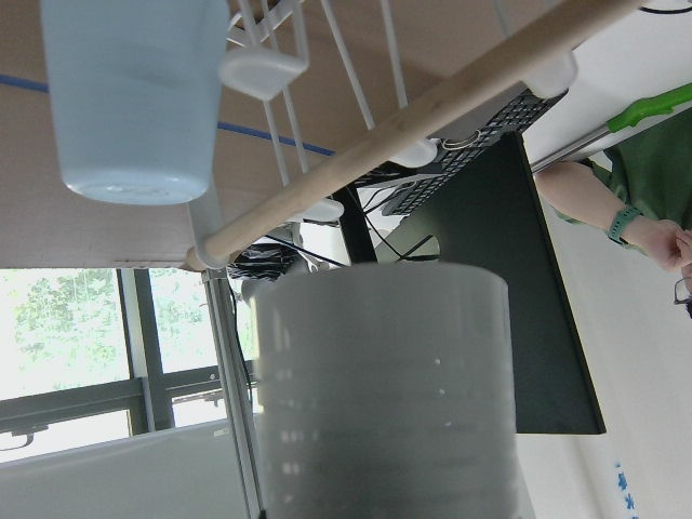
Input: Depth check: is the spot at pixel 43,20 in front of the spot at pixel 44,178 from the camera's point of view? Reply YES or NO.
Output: YES
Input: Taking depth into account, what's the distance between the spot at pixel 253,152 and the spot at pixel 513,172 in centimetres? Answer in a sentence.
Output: As the crow flies, the spot at pixel 253,152 to the spot at pixel 513,172 is 27.8 centimetres.
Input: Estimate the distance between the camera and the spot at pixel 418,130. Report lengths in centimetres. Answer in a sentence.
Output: The camera sees the spot at pixel 418,130 at a depth of 17.9 centimetres.
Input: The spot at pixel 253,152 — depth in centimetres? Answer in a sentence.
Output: In this image, the depth of the spot at pixel 253,152 is roughly 51.8 centimetres.
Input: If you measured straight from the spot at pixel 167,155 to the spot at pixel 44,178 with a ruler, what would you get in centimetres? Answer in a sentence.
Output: The direct distance between the spot at pixel 167,155 and the spot at pixel 44,178 works out to 35.7 centimetres.
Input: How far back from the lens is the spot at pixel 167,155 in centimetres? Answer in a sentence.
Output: The image puts the spot at pixel 167,155 at a depth of 19.0 centimetres.
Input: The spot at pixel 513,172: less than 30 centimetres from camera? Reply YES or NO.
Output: NO
